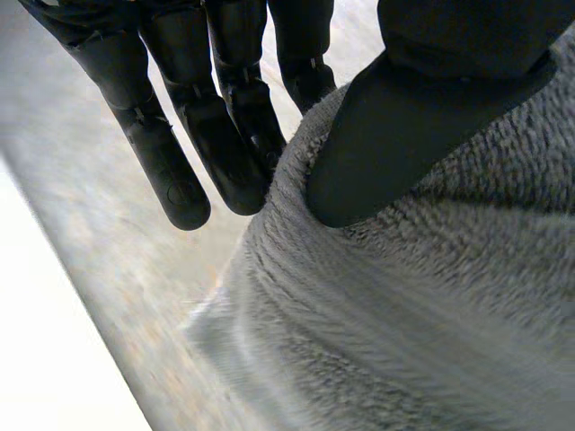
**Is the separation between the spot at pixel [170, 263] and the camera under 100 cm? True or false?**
true

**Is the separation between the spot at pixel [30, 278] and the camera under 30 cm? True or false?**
false

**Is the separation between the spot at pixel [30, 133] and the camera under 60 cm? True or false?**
false

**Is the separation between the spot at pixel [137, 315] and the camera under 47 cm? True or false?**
false

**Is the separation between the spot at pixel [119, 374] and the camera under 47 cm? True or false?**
false

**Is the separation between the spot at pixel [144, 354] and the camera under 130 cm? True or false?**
true

